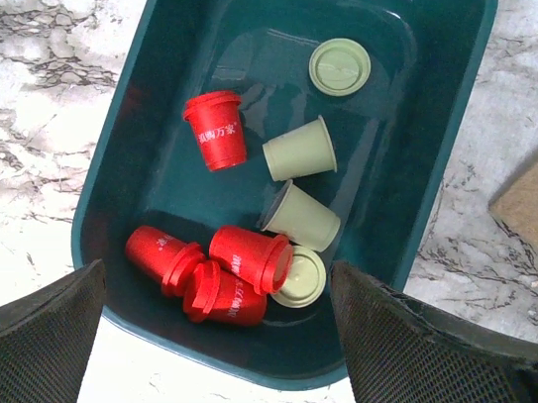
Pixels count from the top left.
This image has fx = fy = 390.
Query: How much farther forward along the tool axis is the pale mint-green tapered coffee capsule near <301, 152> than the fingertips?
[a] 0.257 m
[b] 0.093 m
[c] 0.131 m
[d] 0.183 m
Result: b
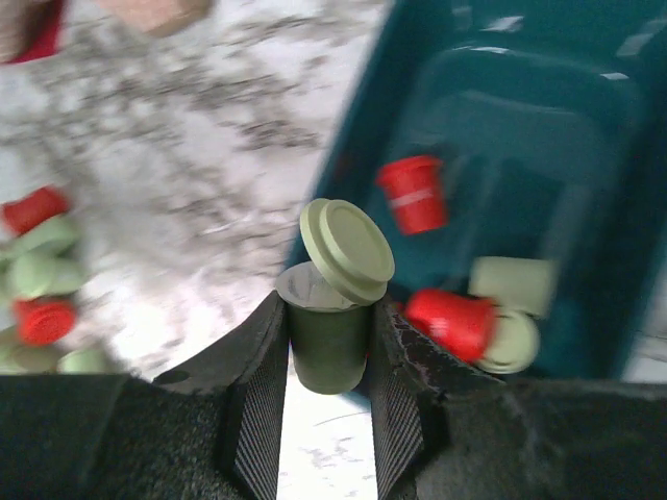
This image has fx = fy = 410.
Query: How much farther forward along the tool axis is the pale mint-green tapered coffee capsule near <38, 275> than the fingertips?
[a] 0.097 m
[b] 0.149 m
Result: a
